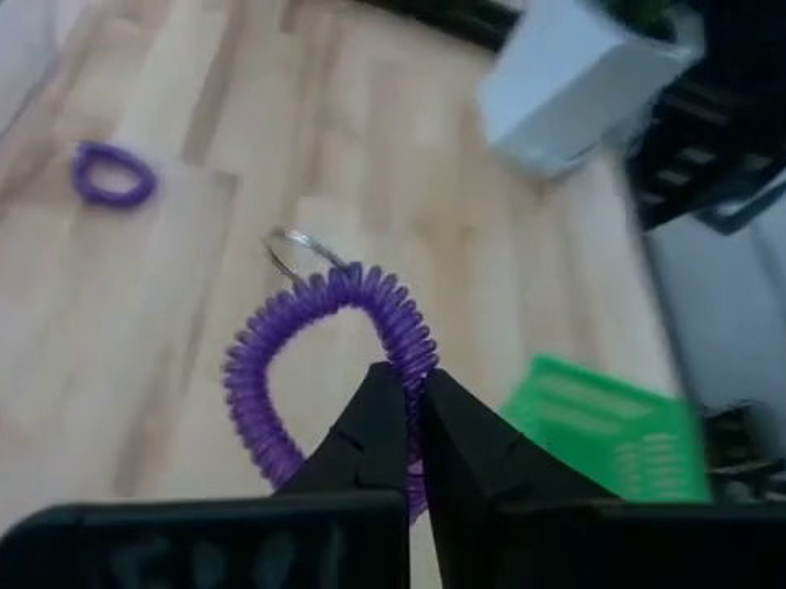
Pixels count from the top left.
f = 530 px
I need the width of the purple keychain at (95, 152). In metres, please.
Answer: About 0.05 m
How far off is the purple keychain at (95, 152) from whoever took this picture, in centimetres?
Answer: About 36 cm
